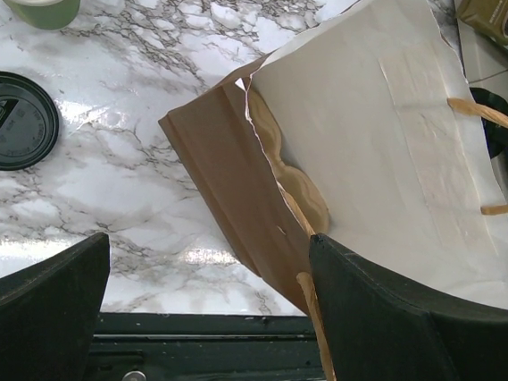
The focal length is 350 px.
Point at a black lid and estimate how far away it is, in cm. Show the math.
Location: (1, 118)
Opposite edges: (1, 71), (1, 169)
Apparent size = 169 - 71 = 98 px
Real size ≈ 9.2 cm
Distance from the camera = focal length × real size / apparent size = 350 × 9.2 / 98 = 32.9 cm
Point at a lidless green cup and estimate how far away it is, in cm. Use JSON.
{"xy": [50, 12], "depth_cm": 29.2}
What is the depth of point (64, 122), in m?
0.37
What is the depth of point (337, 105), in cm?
29.5
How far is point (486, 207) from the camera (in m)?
0.22
